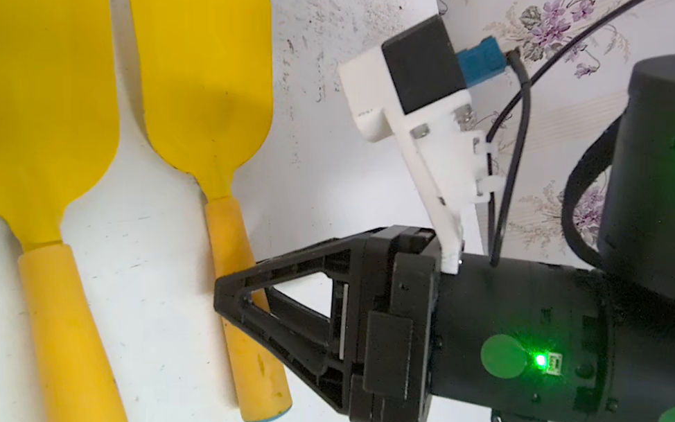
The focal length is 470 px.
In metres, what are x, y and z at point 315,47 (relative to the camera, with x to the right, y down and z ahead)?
(-0.017, -0.111, 0.341)

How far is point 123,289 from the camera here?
0.635ft

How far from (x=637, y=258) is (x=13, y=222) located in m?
0.21

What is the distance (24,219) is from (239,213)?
0.10 meters

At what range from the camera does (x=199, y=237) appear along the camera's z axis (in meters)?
0.23

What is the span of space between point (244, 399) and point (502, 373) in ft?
0.39

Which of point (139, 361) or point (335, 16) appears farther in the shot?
point (335, 16)

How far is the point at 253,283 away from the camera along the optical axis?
0.21 metres

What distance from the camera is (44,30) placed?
163mm

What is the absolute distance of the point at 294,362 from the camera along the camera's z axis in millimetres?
203

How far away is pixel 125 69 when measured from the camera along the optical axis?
21.1 centimetres

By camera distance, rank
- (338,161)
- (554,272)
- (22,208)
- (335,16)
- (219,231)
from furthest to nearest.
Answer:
(335,16) > (338,161) > (219,231) > (554,272) > (22,208)

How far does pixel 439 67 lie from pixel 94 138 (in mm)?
136

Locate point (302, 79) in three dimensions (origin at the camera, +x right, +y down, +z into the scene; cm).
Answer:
(-2.5, -8.4, 32.1)

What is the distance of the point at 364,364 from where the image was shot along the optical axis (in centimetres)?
17.0

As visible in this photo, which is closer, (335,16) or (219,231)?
(219,231)

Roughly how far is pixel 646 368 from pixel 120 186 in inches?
8.16

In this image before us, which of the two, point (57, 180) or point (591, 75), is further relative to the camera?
point (591, 75)

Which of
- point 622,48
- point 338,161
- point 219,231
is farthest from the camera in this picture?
point 622,48

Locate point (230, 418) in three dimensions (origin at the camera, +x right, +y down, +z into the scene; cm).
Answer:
(-5.4, 9.7, 22.8)

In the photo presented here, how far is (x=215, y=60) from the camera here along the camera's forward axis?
0.23 m

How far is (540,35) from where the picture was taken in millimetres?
589

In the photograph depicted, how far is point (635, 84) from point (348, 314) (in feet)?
0.40
